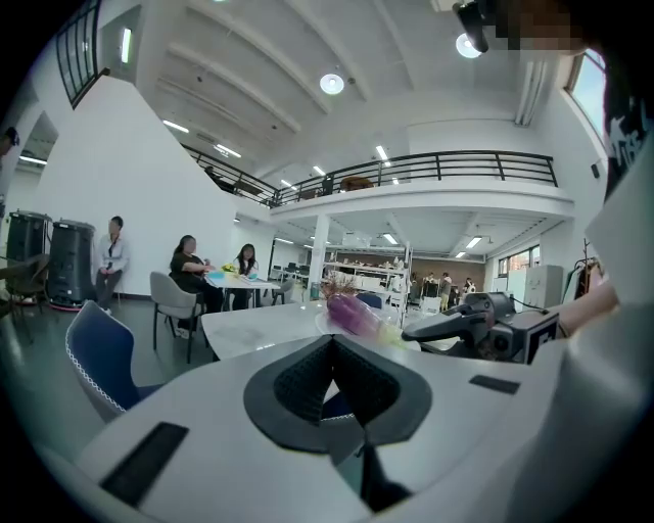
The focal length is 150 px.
Which one is closer up, the spot at pixel column 226, row 230 or the spot at pixel column 243, row 264?
=> The spot at pixel column 243, row 264
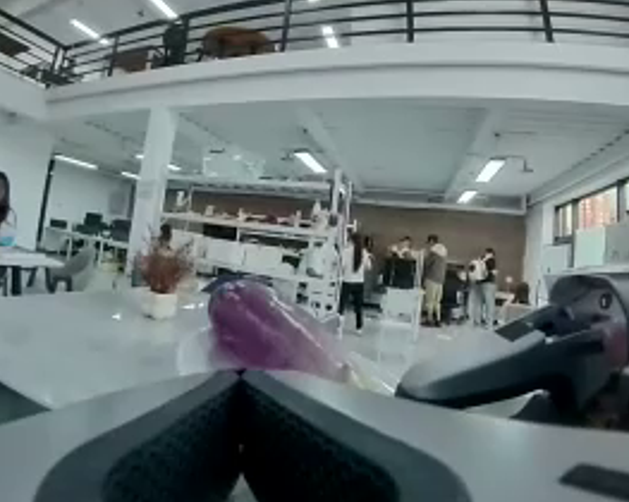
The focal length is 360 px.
Which one is closer up, the spot at pixel column 113, row 113 or the spot at pixel column 496, row 51?
=> The spot at pixel column 496, row 51
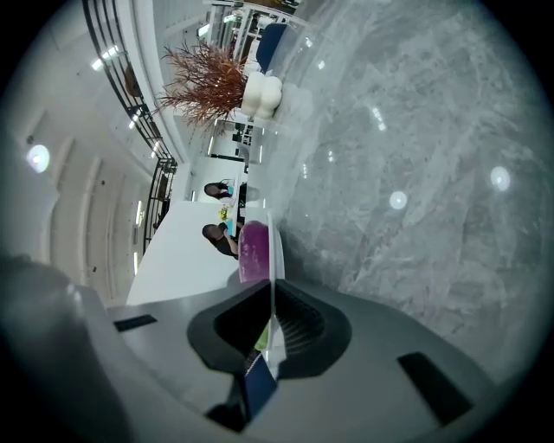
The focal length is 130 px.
Which one is closer up, the spot at pixel column 194, row 144 or the spot at pixel column 199, row 252?
=> The spot at pixel column 199, row 252
